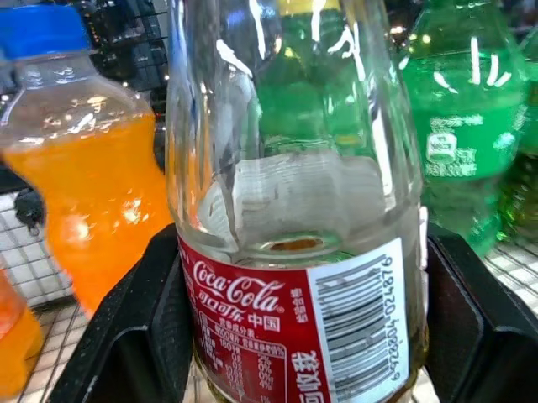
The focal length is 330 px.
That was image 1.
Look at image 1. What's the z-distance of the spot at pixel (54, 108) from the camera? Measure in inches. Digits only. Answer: 4.7
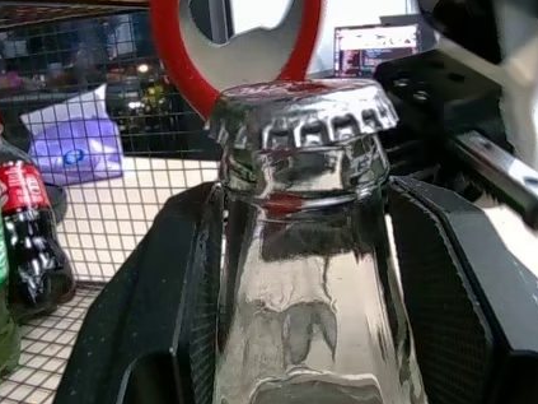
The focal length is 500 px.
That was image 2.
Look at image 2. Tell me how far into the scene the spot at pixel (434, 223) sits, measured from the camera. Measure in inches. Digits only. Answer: 3.1
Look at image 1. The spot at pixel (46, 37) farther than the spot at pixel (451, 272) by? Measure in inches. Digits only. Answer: 1.9
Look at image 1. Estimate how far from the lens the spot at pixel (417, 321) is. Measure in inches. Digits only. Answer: 2.6
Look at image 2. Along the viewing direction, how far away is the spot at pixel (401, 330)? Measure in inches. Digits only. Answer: 3.5
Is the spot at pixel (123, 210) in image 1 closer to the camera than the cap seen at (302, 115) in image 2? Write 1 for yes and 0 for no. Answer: 0
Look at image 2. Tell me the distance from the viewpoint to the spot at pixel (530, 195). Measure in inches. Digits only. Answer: 5.1
